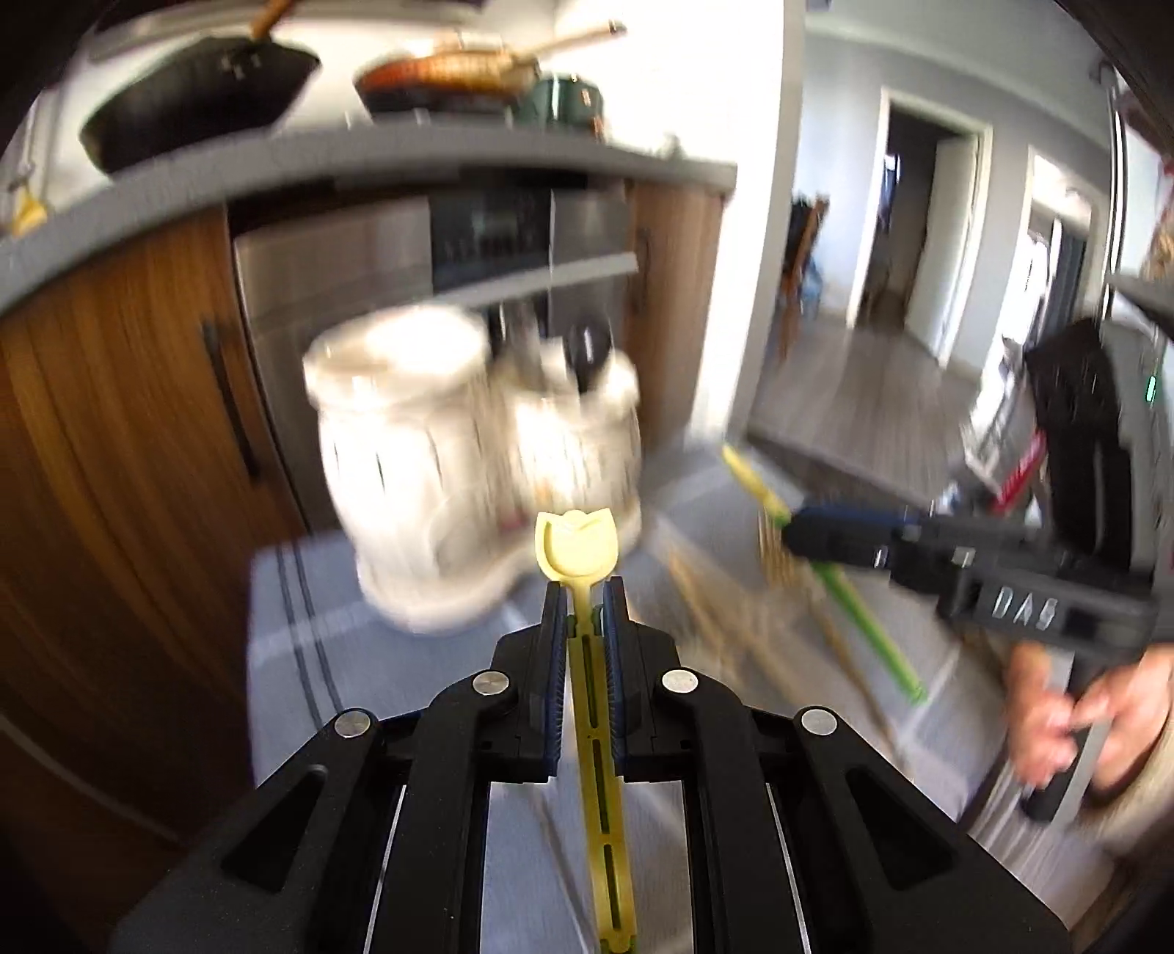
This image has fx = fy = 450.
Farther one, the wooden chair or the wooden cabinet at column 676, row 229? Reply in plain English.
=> Between the wooden chair and the wooden cabinet at column 676, row 229, the greater distance from the camera belongs to the wooden chair.
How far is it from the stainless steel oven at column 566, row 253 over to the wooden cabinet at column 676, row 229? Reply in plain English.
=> Taking depth into account, the stainless steel oven at column 566, row 253 and the wooden cabinet at column 676, row 229 are 345 mm apart.
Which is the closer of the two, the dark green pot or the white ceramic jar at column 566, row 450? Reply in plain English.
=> Checking the dark green pot against the white ceramic jar at column 566, row 450, the one with less depth is the white ceramic jar.
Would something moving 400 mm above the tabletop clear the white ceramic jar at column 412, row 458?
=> yep
